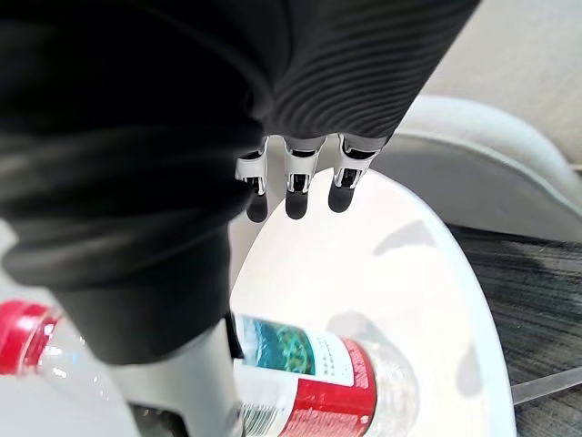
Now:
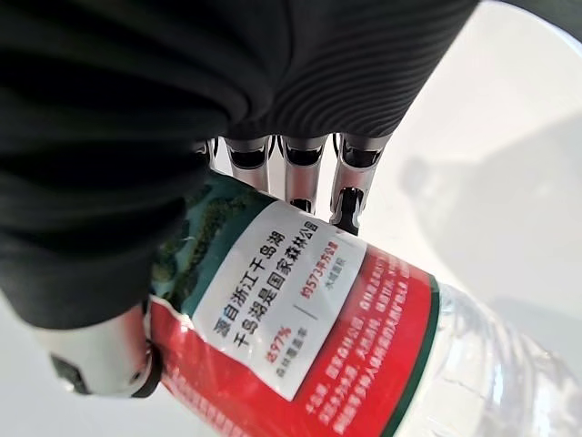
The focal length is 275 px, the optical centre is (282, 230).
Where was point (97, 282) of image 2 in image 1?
on the gripper
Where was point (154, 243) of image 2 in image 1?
on the gripper
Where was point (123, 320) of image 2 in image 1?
on the gripper
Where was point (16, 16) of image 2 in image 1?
on the gripper
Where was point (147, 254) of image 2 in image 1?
on the gripper
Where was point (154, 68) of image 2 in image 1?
on the gripper
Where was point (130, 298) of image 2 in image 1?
on the gripper
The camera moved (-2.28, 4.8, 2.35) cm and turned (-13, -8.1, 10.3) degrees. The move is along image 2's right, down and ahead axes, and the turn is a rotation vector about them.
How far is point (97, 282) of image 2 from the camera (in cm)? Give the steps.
In image 1: it moves with the camera, so can't triangulate
Depth ≈ 5.7 cm
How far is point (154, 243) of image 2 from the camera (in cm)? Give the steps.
In image 1: it moves with the camera, so can't triangulate
Depth ≈ 5.8 cm
